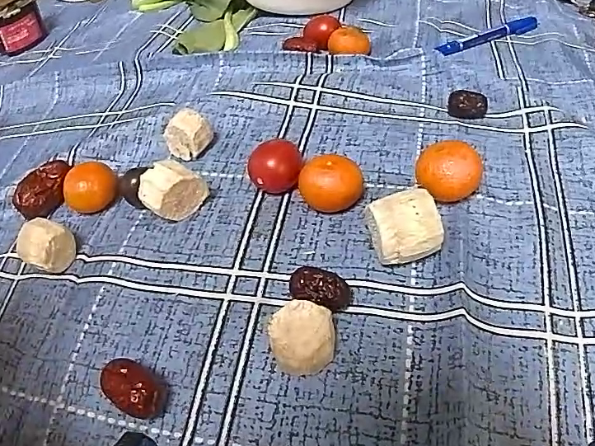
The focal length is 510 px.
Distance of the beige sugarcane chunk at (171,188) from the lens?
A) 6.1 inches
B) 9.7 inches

B) 9.7 inches

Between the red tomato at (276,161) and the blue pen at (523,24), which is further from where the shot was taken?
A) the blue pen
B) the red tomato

A) the blue pen

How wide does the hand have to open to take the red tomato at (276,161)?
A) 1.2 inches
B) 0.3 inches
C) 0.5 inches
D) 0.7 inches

A) 1.2 inches

